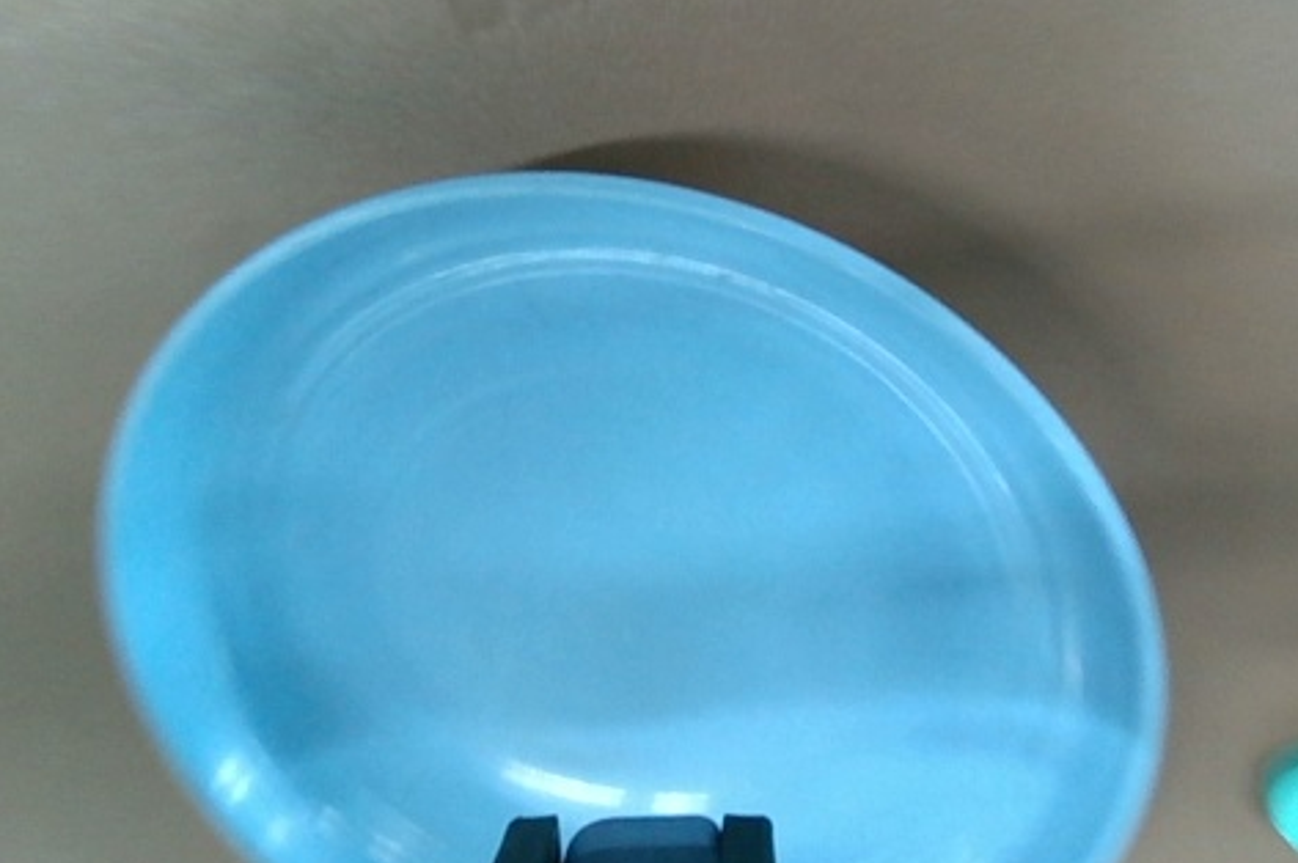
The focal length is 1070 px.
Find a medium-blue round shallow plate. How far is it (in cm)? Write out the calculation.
Pixel: (647, 548)
Opposite edges: (102, 527), (1157, 613)
Apparent size = √((1157 - 102)² + (613 - 527)²) = 1058 px
True size ≈ 18.5 cm
Distance from the camera = focal length · true size / apparent size = 1070 · 18.5 / 1058 = 18.7 cm
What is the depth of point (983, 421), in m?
0.170
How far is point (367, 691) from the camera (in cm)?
22.9
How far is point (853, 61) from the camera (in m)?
0.162
